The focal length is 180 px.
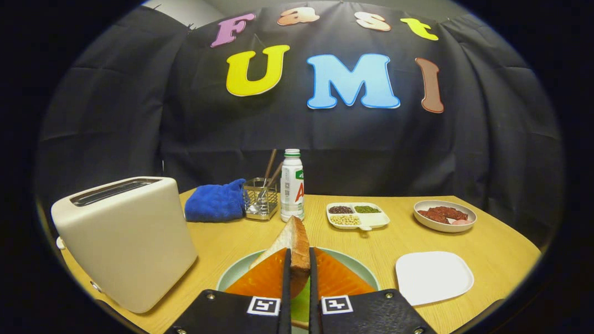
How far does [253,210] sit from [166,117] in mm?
840

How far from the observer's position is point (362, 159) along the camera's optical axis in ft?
2.11

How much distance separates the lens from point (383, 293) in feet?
0.19

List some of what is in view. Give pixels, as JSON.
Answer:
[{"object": "plate", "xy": [236, 274]}, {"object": "toaster", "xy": [125, 237]}, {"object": "bread", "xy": [297, 248]}]

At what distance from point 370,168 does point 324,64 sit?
51.3cm

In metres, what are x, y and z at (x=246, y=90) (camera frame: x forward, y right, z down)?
(0.702, -0.219, -0.386)

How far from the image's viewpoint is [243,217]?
1.533 feet

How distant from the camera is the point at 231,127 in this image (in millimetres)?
733

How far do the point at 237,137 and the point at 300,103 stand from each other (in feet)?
1.01

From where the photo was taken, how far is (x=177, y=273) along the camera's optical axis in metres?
0.18

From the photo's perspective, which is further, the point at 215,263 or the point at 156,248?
the point at 215,263

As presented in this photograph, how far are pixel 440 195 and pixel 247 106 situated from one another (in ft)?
3.14

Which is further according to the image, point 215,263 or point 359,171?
point 359,171

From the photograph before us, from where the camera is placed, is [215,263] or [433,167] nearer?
[215,263]

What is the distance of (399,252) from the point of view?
27.8 centimetres

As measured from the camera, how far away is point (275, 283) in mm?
83

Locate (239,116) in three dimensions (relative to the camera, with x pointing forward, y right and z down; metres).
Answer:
(0.721, -0.245, -0.249)

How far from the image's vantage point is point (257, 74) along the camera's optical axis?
0.69 m
